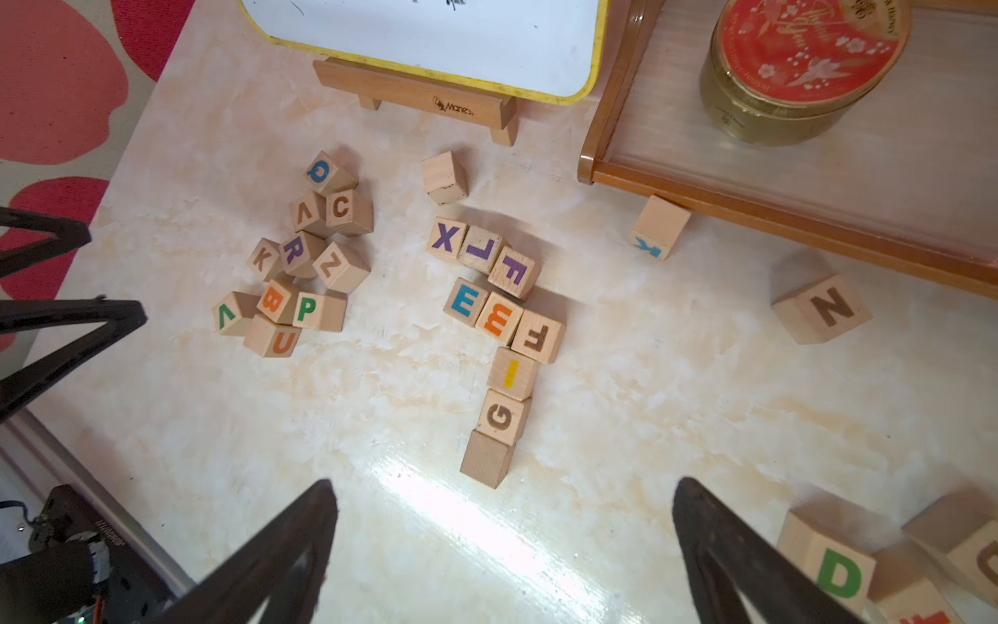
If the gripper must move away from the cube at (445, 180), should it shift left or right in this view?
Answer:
right
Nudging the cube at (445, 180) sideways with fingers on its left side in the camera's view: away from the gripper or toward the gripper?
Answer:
toward the gripper
